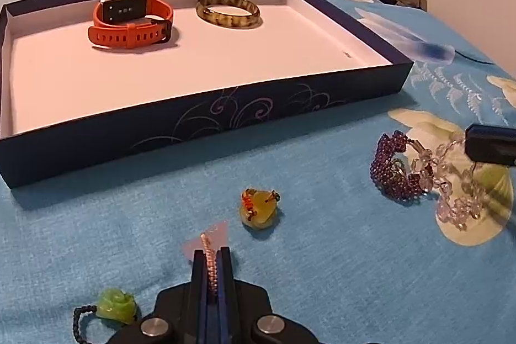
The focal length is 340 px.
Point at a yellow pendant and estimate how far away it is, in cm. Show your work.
Location: (260, 211)
Endpoints: (255, 230), (261, 190)
Size in pixels = √((261 − 255)² + (230 − 190)²) = 40 px
Real size ≈ 1.9 cm
Depth = focal length × real size ÷ size in pixels = 340 × 1.9 ÷ 40 = 16.1 cm
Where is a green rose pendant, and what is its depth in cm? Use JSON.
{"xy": [117, 305], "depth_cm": 11.3}
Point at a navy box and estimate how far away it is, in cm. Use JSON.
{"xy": [205, 131], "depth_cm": 18.4}
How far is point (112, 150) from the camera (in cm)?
16.3
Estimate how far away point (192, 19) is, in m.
0.288
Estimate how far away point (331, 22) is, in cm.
30.1
